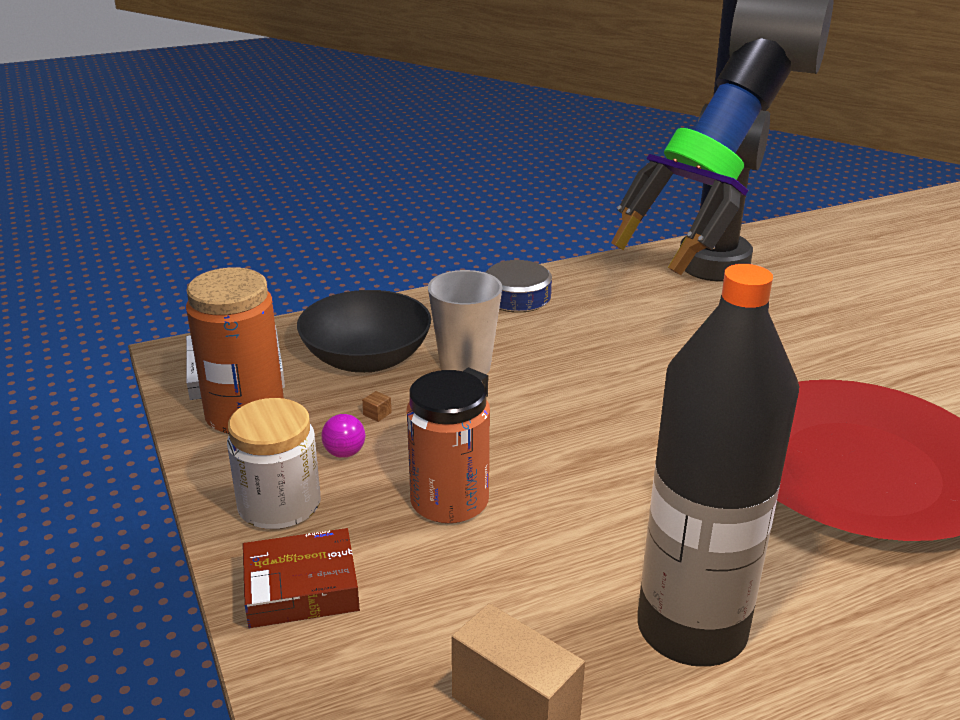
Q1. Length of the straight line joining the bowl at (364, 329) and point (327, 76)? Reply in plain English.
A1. Estimated: 364 cm.

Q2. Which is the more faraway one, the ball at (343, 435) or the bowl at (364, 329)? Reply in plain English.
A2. The farther one is the bowl.

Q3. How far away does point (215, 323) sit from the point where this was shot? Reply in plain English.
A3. Its depth is about 94 cm.

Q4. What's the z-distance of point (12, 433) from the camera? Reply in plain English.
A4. 218 cm from the camera.

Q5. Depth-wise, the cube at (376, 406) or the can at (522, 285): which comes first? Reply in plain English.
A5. Closer: the cube

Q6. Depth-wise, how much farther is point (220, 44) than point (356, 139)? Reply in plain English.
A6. By about 121 cm.

